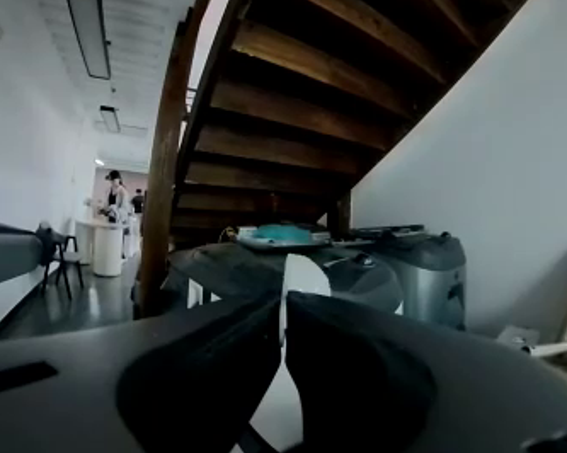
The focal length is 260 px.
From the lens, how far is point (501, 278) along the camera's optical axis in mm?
1091

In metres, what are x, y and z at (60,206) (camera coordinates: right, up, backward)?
(-2.937, 0.115, -2.806)

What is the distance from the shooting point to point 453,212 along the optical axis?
1283 mm

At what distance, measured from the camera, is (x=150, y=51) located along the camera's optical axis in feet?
6.084

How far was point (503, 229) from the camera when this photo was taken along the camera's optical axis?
1.072m

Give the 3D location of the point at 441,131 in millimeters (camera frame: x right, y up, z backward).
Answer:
(918, 507, -1262)

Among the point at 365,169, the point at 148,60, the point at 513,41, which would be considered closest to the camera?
the point at 513,41

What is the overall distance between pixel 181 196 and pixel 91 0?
4.221 feet

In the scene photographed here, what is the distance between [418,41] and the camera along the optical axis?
0.958 m

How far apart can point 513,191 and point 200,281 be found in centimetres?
140.4

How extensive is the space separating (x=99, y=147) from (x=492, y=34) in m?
4.707

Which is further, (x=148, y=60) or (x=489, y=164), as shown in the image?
(x=148, y=60)

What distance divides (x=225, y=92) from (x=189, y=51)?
1.468 feet

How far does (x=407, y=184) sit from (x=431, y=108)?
1.619ft

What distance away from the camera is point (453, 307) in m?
1.007

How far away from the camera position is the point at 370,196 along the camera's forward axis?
1770 mm

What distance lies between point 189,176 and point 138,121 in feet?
9.683

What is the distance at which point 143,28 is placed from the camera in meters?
1.510

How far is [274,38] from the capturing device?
2.700ft

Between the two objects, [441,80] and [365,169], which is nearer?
[441,80]

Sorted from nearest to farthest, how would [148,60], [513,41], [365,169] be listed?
[513,41]
[365,169]
[148,60]

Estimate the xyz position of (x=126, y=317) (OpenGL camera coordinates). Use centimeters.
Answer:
(-147.8, -92.4, -228.2)

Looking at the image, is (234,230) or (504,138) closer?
(504,138)
